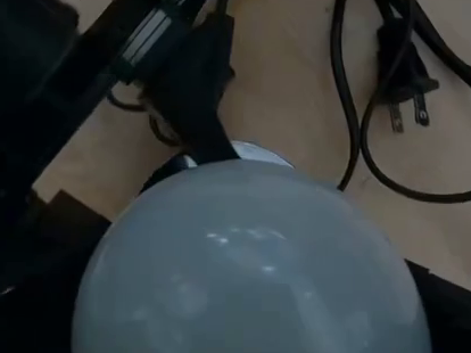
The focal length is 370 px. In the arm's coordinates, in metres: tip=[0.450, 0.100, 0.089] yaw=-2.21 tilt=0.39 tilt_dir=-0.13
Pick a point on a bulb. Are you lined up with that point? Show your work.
Bulb: pixel (251, 272)
Going straight down, the gripper lands at: (227, 234)
Error right in the image ≈ 0.008 m
Error up in the image ≈ 0.002 m
Image right, in the arm's axes = (cos(yaw), sin(yaw)) = (cos(-2.21), sin(-2.21)) = (-0.597, -0.803)
Image up, in the arm's axes = (-sin(yaw), cos(yaw)) = (0.803, -0.597)
Move = error right × image right + error up × image up = 0.008 × (-0.597, -0.803) + 0.002 × (0.803, -0.597) = (-0.003, -0.008) m
Target = tip + move = (0.450, 0.100) + (-0.003, -0.008) = (0.447, 0.092) m
Length of the move = √((-0.003)² + (-0.008)²) = 0.009 m
Lined up (within 0.02 m)? 0.009 < 0.02, so yes
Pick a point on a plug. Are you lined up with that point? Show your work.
Plug: pixel (418, 78)
Going straight down, the gripper lands at: (227, 234)
Error right in the image ≈ 0.083 m
Error up in the image ≈ 0.061 m
Image right, in the arm's axes = (cos(yaw), sin(yaw)) = (cos(-2.21), sin(-2.21)) = (-0.597, -0.803)
Image up, in the arm's axes = (-sin(yaw), cos(yaw)) = (0.803, -0.597)
Move = error right × image right + error up × image up = 0.083 × (-0.597, -0.803) + 0.061 × (0.803, -0.597) = (-0.001, -0.103) m
Target = tip + move = (0.450, 0.100) + (-0.001, -0.103) = (0.449, -0.003) m
Length of the move = √((-0.001)² + (-0.103)²) = 0.103 m
Lined up (within 0.02 m)? 0.103 ≥ 0.02, so no
